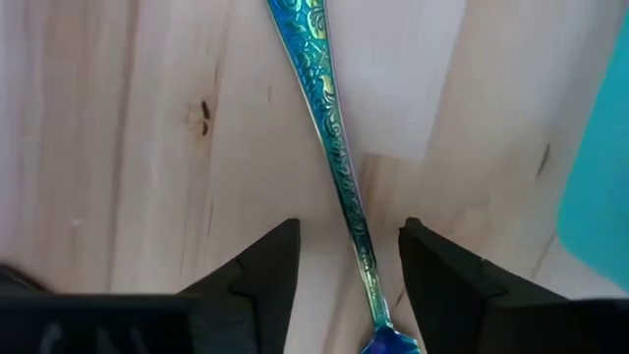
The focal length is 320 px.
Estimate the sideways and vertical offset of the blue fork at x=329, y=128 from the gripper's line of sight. Pointing the fingers straight at the blue fork at x=329, y=128 calls for a shift of 0.6cm left and 3.5cm up.
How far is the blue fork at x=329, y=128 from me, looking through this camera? The blue fork at x=329, y=128 lies at roughly 10.1cm from the camera.
